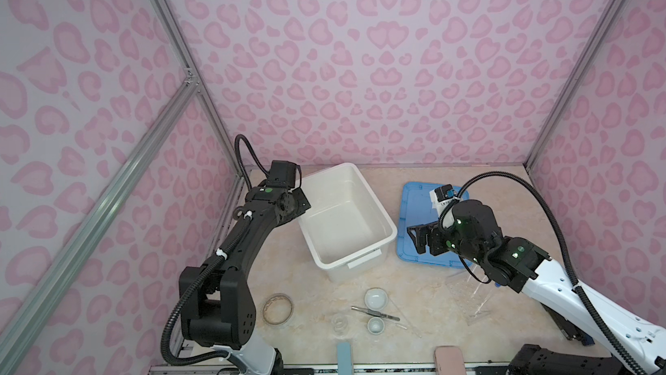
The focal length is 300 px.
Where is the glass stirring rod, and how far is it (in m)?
(395, 304), 0.880 m
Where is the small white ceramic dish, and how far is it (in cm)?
(376, 325), 83.2 cm
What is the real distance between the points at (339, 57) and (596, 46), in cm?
74.7
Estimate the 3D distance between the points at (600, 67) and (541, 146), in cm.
33.6
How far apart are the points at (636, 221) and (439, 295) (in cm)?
55.1
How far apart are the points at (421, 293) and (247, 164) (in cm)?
85.9
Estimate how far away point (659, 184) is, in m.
0.73
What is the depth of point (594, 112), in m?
0.93
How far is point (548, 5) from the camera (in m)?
0.83
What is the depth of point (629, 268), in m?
0.81
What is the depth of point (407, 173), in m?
1.22
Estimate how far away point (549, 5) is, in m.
0.83
